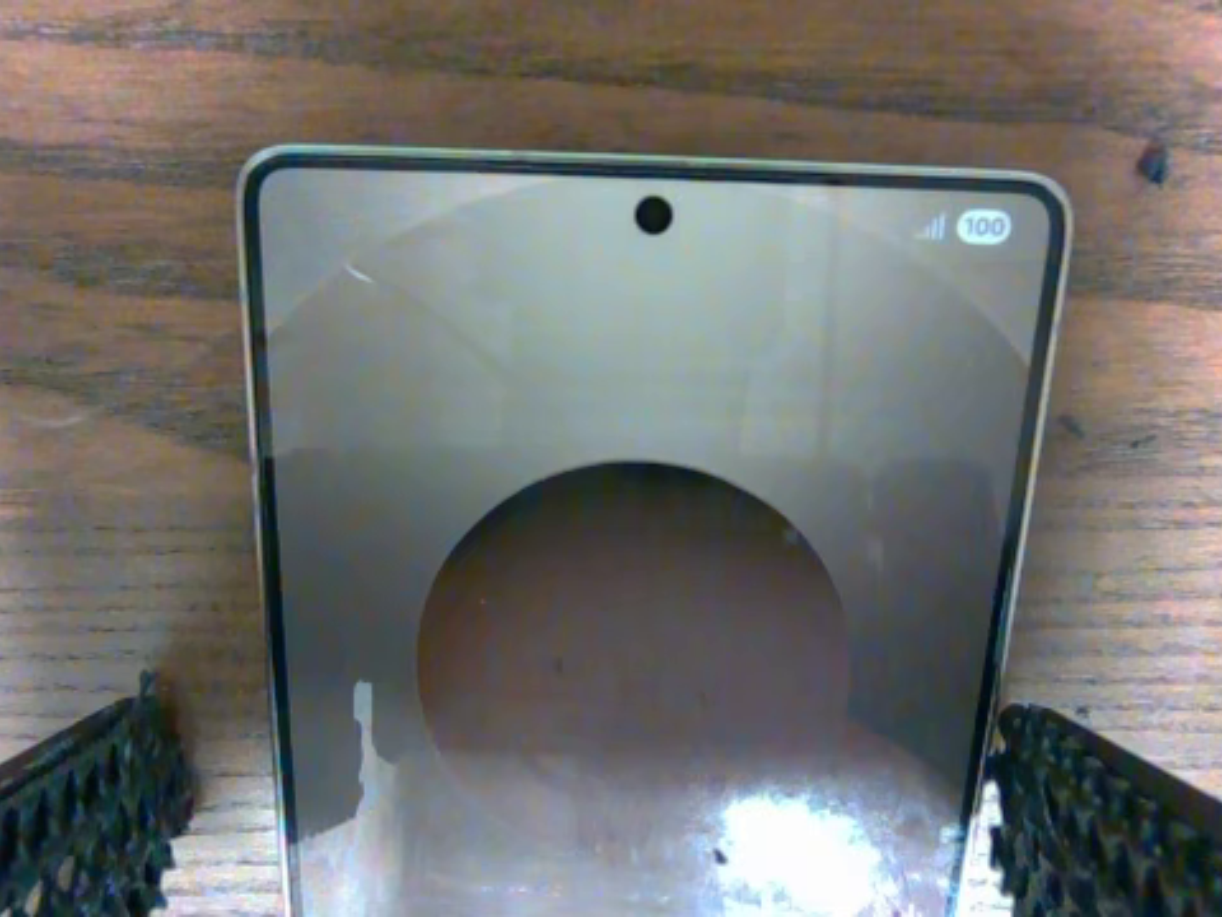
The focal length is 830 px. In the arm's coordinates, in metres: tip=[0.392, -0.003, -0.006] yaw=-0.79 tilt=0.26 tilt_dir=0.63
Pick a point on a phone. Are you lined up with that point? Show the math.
Phone: at (650, 380)
Going straight down, the gripper lands at: (601, 752)
Error right in the image ≈ 0.005 m
Error up in the image ≈ 0.043 m
Image right, in the arm's axes = (cos(yaw), sin(yaw)) = (cos(-0.79), sin(-0.79)) = (0.704, -0.710)
Image up, in the arm's axes = (-sin(yaw), cos(yaw)) = (0.710, 0.704)
Move = error right × image right + error up × image up = 0.005 × (0.704, -0.710) + 0.043 × (0.710, 0.704) = (0.034, 0.027) m
Goal = tip + move = (0.392, -0.003) + (0.034, 0.027) = (0.426, 0.024) m
Length of the move = √(0.034² + 0.027²) = 0.043 m
Lined up (within 0.02 m)? 0.043 ≥ 0.02, so no
